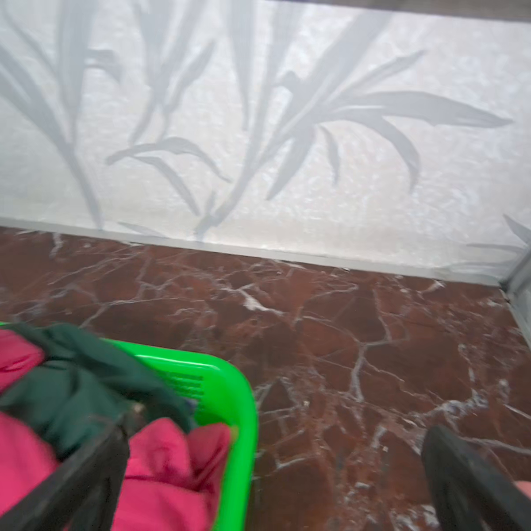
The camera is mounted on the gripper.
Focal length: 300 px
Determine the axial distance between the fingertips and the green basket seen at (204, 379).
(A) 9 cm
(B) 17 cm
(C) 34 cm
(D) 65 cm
B
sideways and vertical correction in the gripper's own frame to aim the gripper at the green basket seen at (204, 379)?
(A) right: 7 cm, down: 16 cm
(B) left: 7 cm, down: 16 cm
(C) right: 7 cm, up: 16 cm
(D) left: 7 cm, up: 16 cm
B
